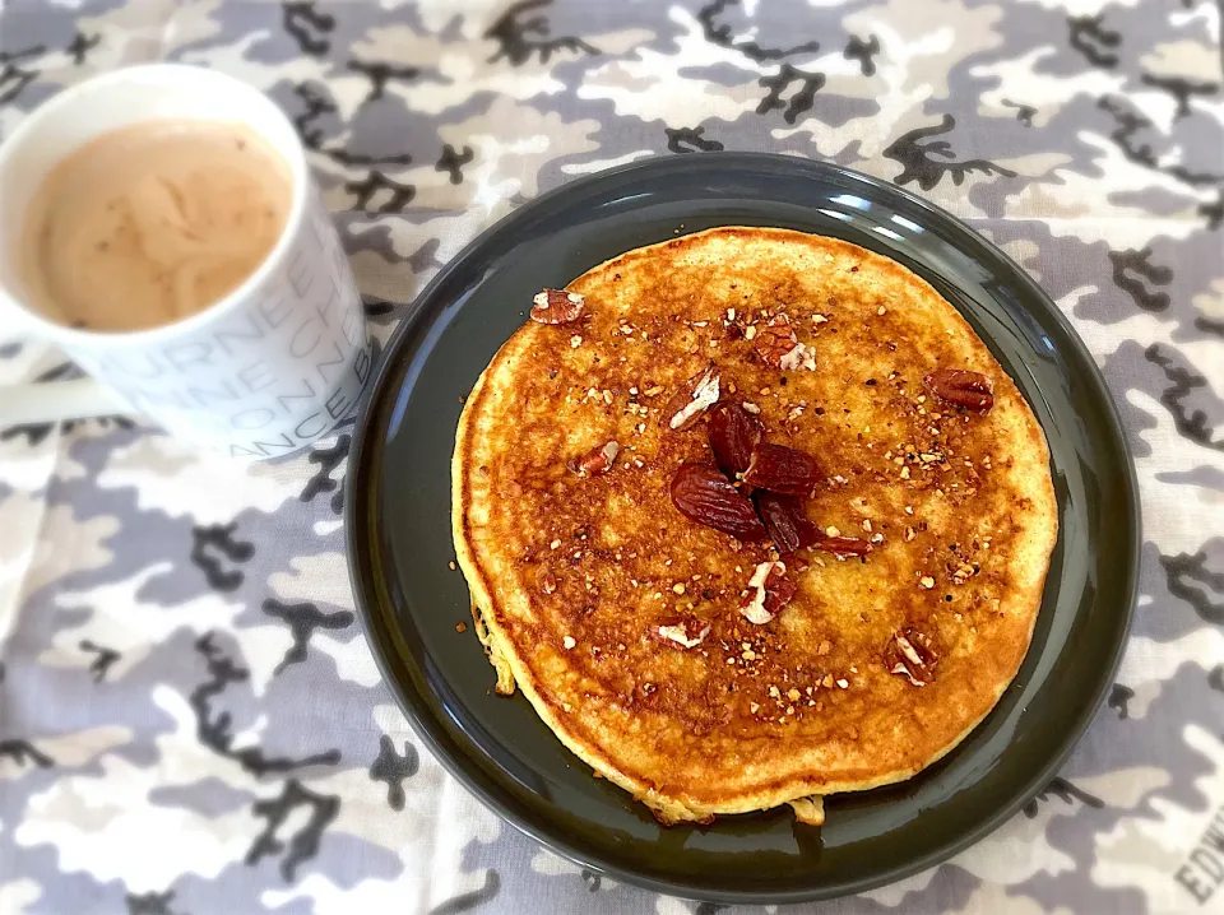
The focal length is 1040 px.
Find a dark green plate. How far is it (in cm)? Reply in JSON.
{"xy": [511, 727], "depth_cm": 29.6}
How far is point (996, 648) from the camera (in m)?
0.295
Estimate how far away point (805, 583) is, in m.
0.300
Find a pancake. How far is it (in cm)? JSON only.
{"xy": [713, 599], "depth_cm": 29.8}
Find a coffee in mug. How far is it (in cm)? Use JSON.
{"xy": [153, 224], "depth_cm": 27.7}
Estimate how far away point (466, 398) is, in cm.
33.2
